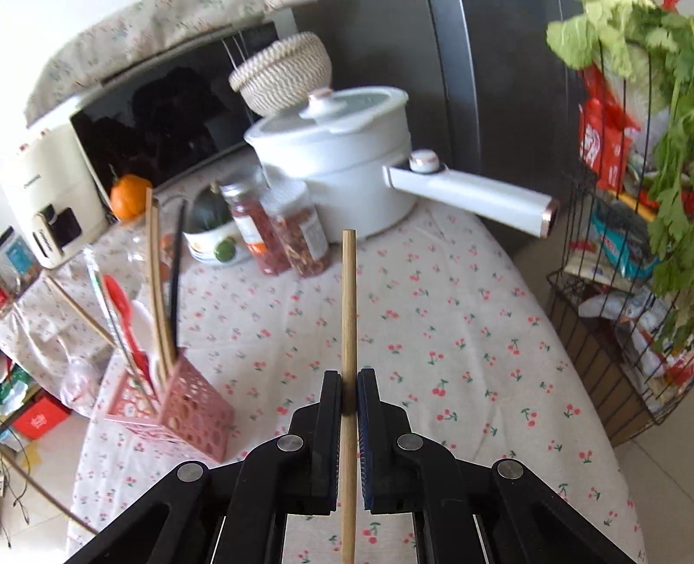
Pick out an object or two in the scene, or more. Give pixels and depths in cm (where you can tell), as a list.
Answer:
- single light chopstick [348,303]
- pink utensil basket [190,408]: 24.2 cm
- red spoon [121,312]: 23.4 cm

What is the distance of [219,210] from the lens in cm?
46.1

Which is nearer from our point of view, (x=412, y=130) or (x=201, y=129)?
(x=201, y=129)

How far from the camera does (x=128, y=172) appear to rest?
49.4 centimetres

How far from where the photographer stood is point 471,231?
0.42 metres

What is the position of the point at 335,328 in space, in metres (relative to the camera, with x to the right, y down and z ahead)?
(-0.015, 0.041, 0.363)

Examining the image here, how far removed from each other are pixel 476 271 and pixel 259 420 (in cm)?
29.9

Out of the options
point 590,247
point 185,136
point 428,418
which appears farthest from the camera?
point 185,136

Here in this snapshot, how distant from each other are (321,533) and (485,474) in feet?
0.68

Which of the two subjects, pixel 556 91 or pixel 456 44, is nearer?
pixel 456 44

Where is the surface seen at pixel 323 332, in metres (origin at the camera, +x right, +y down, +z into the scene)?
(-0.029, 0.047, 0.362)

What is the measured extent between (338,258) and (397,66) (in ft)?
1.45

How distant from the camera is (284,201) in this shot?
0.36 m

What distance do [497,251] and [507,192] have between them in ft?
0.37

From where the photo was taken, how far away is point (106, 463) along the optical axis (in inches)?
10.77

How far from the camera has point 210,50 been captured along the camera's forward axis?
17.68 inches

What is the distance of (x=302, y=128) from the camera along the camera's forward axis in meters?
0.35

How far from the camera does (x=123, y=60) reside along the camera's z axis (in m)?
0.35
